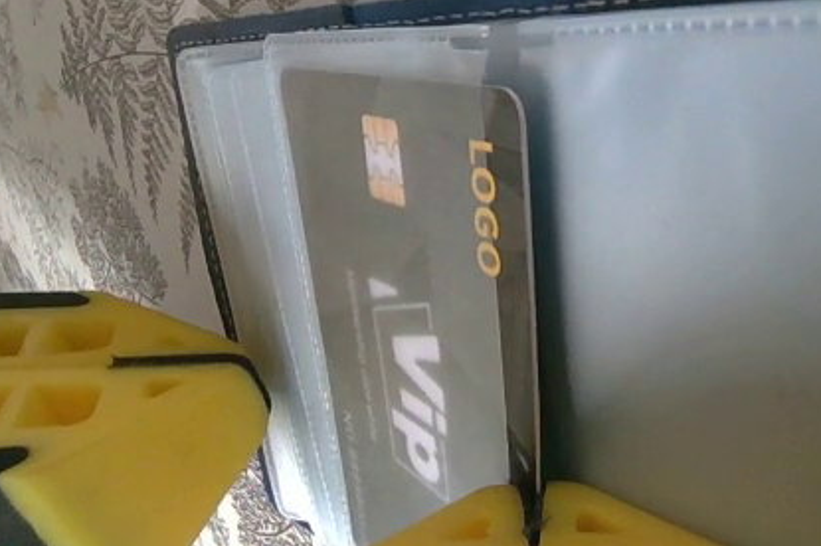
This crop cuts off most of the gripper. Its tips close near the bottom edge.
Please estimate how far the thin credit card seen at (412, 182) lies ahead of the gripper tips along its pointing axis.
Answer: Roughly 19 mm.
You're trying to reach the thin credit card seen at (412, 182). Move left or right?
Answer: Left.
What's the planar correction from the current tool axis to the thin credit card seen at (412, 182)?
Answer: Left by 15 mm, up by 37 mm.
